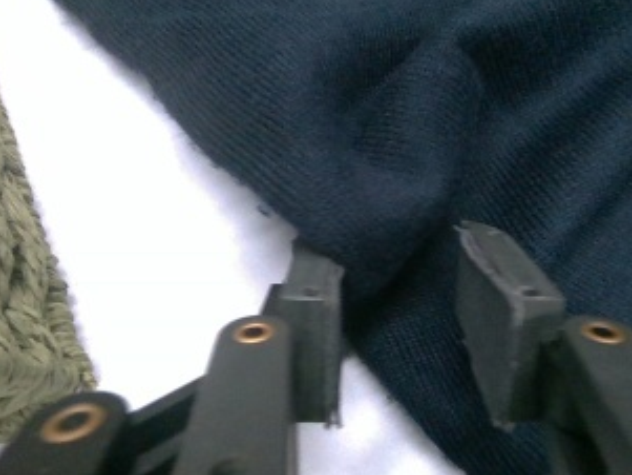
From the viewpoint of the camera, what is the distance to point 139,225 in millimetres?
125

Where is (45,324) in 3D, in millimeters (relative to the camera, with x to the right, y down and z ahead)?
(-56, 18, 100)

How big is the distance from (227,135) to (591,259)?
3.25 inches

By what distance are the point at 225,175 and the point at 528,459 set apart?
99mm

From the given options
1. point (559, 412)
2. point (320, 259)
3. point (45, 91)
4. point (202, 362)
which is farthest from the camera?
point (45, 91)

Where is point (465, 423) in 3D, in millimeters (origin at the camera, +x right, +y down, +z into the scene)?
(28, 35, 84)

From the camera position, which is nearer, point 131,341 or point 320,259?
point 320,259

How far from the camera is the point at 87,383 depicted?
10.5 centimetres

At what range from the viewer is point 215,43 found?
0.336 ft

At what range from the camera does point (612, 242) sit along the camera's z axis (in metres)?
0.095

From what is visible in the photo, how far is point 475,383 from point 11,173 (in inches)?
4.73

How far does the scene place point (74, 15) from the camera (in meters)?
0.155

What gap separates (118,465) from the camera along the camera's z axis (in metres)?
0.057

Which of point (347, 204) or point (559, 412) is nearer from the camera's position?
point (559, 412)

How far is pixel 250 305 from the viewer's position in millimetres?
114

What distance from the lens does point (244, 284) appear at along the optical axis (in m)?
0.117

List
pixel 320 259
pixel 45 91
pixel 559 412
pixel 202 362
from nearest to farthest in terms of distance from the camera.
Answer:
1. pixel 559 412
2. pixel 320 259
3. pixel 202 362
4. pixel 45 91

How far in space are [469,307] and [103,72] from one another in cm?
13.0

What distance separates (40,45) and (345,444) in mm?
151

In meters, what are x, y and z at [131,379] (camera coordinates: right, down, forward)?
(-0.042, 0.033, 0.109)

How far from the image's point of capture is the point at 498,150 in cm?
10.6
